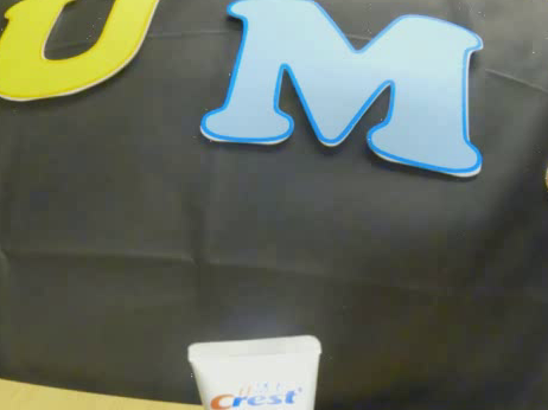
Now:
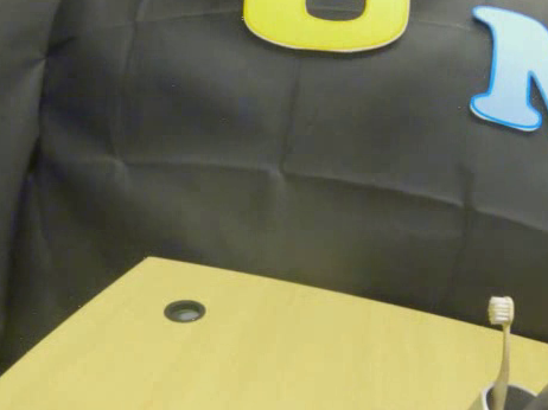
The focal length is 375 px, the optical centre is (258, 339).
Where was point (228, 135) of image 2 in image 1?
out of view
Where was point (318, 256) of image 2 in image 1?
[51, 343]
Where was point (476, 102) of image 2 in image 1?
[208, 121]
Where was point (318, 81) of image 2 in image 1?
[34, 137]
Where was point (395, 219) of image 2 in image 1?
[120, 290]
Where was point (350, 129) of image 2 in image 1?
[62, 189]
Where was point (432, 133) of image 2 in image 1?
[152, 174]
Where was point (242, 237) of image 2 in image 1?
out of view
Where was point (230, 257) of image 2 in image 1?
out of view
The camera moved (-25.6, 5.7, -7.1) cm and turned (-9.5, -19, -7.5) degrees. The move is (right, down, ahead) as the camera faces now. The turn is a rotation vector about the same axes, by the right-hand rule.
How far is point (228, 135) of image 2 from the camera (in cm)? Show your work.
Match in image 1: out of view, so can't triangulate
Estimated depth ≈ 62.2 cm
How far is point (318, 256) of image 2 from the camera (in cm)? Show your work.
Match in image 1: (51, 343)
Lens distortion: too large to triangulate
Estimated depth ≈ 71.3 cm
